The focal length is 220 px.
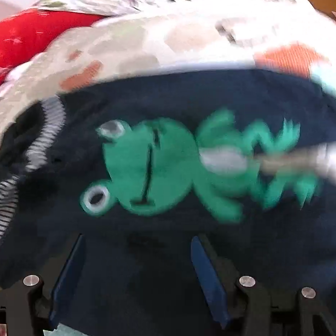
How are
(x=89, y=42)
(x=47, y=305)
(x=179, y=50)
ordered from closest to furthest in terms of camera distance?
(x=47, y=305), (x=179, y=50), (x=89, y=42)

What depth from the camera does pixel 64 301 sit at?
0.066 meters

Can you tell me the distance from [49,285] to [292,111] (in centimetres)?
21.8

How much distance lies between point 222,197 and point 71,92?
245 millimetres

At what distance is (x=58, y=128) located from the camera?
25.9 cm

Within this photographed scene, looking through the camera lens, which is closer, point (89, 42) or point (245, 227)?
point (245, 227)

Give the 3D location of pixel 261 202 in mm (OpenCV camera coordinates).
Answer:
(63, 22, 137)

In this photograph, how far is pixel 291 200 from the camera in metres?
0.131

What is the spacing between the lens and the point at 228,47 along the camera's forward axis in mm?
291

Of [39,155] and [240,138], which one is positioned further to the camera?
[39,155]

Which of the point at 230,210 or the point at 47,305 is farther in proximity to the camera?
the point at 230,210

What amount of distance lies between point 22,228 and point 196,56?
1.030ft

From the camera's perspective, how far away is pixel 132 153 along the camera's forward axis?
190 millimetres

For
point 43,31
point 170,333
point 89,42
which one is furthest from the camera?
point 43,31

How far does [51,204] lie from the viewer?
190mm

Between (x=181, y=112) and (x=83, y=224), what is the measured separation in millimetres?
133

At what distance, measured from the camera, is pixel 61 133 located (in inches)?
9.73

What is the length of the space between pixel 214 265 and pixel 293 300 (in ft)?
0.127

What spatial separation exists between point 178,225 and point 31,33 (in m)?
0.763

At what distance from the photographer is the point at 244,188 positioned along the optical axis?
0.472 ft

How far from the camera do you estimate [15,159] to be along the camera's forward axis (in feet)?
0.799

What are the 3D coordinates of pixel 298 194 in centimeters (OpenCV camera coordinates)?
(8.9, 1.7, 13.1)

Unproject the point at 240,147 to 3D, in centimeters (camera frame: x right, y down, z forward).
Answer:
(5.8, -1.6, 17.1)
